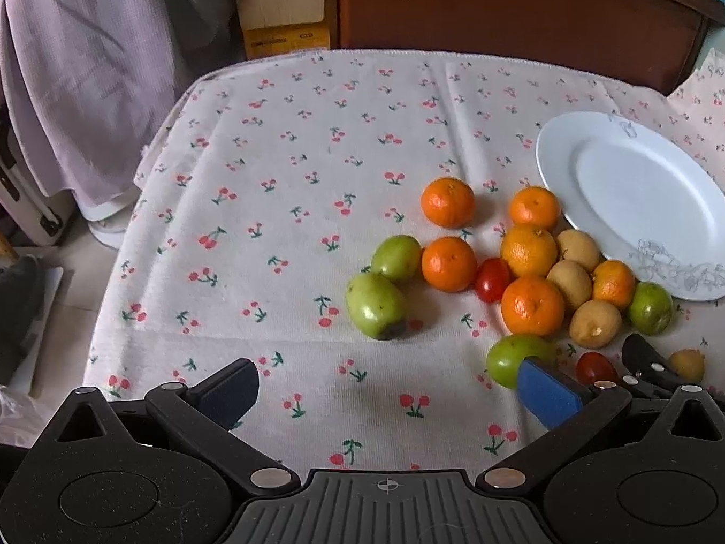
### Which direction, right or left as seen by the camera, moves the red tomato seen at <494, 273> horizontally farther from the green fruit seen at <375, 302>? Return JSON.
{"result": "right"}

### If we cropped this photo down to only its left half, would the red tomato seen at <494, 273> still be in it? Return JSON.
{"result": "no"}

